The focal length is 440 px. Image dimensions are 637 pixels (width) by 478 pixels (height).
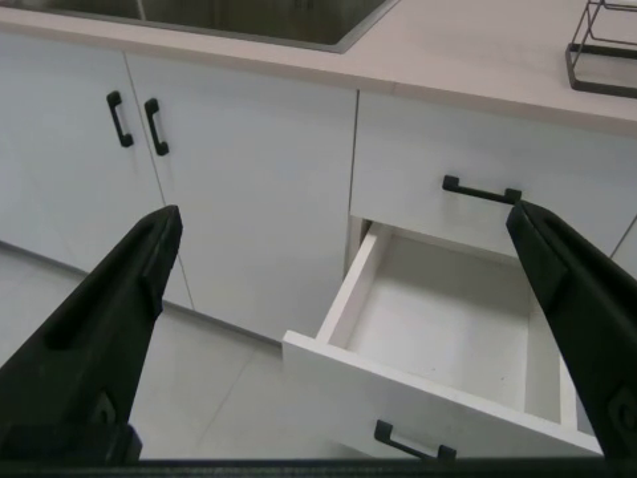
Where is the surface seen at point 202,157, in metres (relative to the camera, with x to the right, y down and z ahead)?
(-0.202, -0.142, 0.759)

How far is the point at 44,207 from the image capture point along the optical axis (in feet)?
3.441

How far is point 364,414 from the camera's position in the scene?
0.564 m

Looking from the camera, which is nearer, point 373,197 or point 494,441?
point 494,441

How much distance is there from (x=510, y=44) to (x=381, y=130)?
0.875 feet

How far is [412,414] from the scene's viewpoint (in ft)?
1.706

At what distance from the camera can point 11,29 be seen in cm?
73.0

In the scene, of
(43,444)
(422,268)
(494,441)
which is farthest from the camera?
(422,268)

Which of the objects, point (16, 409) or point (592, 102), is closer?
point (16, 409)

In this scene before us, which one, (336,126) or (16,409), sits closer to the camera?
(16,409)

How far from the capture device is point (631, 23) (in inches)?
31.32

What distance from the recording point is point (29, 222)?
111.3 cm

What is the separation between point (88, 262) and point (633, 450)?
4.056 ft

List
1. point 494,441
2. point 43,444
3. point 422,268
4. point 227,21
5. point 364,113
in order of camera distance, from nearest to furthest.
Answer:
point 43,444
point 494,441
point 364,113
point 422,268
point 227,21

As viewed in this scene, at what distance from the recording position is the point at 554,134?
0.527m

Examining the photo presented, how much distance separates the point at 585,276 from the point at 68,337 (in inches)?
4.38

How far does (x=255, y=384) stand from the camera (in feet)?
3.415

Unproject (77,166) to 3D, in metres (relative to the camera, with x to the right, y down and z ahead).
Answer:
(-0.502, -0.151, 0.904)

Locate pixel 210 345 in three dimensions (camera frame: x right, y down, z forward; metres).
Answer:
(-0.276, 0.274, 1.107)

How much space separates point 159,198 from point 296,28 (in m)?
0.491

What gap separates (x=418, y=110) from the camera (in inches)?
22.45

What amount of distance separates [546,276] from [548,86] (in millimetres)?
525

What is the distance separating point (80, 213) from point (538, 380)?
38.85 inches
